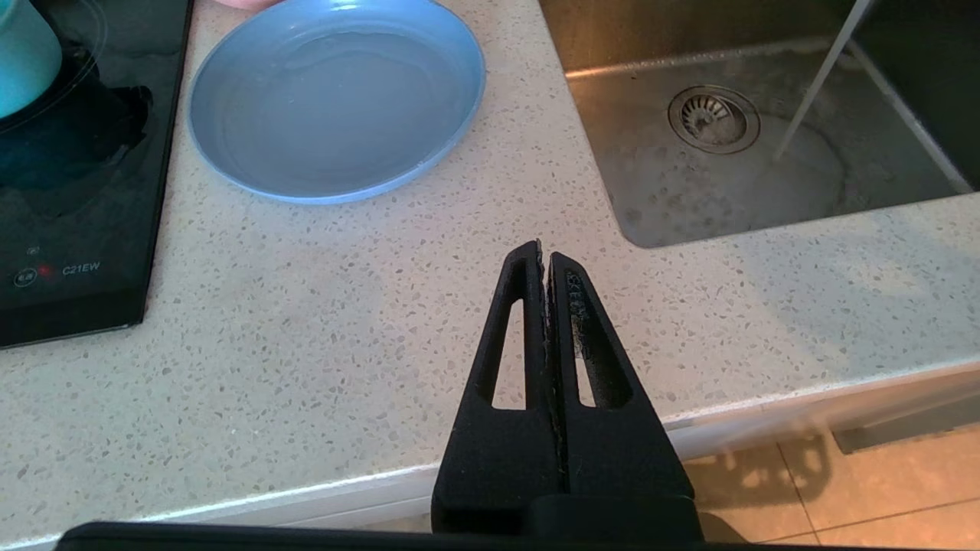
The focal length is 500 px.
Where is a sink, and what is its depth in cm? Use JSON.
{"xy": [765, 184], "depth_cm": 56.5}
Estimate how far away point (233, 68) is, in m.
0.366
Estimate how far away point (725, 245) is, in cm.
29.3
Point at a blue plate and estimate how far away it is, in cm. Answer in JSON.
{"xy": [336, 100], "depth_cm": 36.5}
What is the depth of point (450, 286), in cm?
28.9
